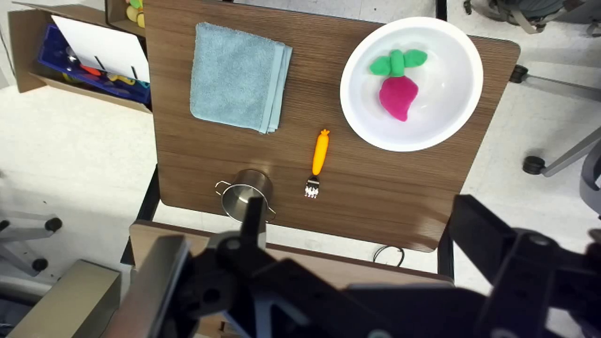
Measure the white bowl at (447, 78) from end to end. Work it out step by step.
Physical size ≈ 20.3 cm
Edges: (391, 23), (432, 145)
Size in pixels = √((432 - 391)² + (145 - 23)²) = 129 px
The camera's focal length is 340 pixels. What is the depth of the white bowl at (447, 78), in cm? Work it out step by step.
Depth = focal length · physical size / size in pixels = 340 · 20.3 / 129 = 53.5 cm
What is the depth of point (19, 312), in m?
2.180
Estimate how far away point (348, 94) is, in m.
0.545
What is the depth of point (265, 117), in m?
0.627
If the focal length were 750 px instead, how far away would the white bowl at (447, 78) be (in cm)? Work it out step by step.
Depth = focal length · physical size / size in pixels = 750 · 20.3 / 129 = 118.0 cm
